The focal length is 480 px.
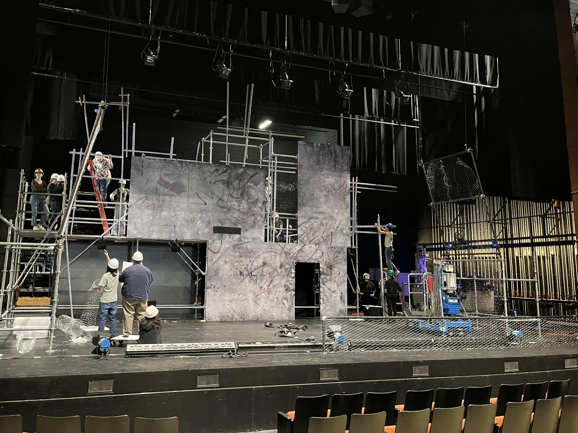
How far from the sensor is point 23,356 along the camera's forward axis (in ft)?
22.9

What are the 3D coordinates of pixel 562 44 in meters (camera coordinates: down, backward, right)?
(-3.94, -10.99, 6.24)

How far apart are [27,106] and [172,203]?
425 centimetres

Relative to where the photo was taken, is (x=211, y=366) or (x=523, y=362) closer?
(x=211, y=366)

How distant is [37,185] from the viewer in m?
11.1

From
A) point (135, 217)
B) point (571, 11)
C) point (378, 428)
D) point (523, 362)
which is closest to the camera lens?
point (378, 428)

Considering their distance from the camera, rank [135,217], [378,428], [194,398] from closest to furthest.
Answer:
1. [378,428]
2. [194,398]
3. [135,217]

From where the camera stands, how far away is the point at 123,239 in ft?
42.2

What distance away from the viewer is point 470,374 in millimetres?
7254

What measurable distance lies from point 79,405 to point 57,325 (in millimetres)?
4263

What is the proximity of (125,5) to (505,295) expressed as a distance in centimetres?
988

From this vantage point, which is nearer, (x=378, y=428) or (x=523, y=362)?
(x=378, y=428)

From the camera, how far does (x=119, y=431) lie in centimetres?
401

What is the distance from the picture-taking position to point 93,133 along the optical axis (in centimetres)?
683

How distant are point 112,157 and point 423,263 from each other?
11.0m

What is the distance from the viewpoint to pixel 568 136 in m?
10.9

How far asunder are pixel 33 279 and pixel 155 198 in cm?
358

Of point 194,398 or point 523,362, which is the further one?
point 523,362

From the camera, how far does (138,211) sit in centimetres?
1280

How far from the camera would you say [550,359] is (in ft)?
25.3

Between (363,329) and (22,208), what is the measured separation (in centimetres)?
886

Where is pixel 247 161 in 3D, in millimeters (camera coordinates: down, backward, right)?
(-2092, -18170, -1596)

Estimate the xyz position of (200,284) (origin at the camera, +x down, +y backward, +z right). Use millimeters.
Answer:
(2014, -14027, -2600)
